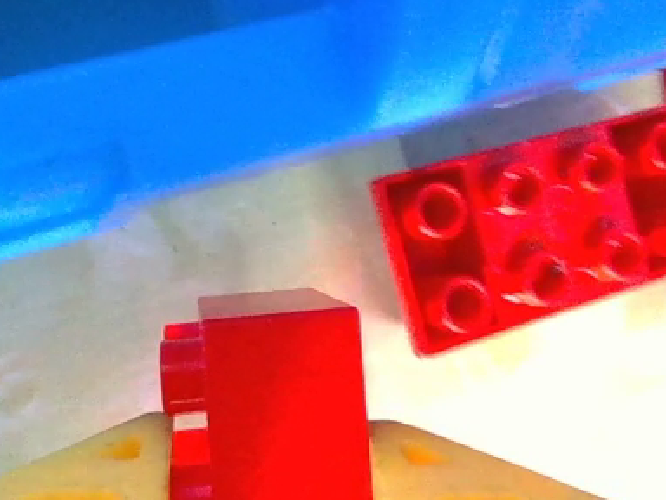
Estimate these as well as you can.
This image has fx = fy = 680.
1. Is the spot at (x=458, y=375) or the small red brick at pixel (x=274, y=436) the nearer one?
small red brick at pixel (x=274, y=436)
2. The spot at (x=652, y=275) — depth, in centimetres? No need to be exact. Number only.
13
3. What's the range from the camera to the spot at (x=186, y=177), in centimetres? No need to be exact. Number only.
7
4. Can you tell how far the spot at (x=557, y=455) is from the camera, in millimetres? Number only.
147
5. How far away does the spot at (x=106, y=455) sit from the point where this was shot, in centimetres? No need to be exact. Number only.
8
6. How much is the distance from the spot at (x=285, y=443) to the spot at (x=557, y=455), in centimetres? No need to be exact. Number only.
9
